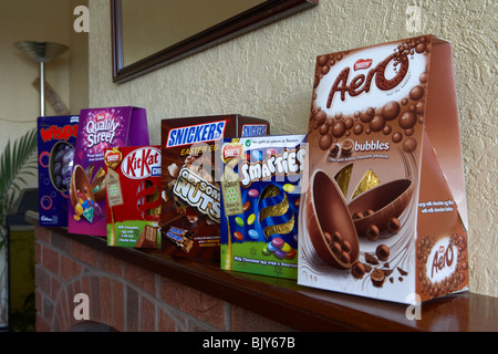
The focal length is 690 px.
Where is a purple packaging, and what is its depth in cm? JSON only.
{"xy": [94, 165], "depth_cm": 106.1}
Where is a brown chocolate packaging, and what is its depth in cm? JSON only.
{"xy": [384, 175], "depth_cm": 64.7}
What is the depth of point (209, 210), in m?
0.832
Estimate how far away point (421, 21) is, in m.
0.748
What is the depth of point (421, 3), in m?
0.748
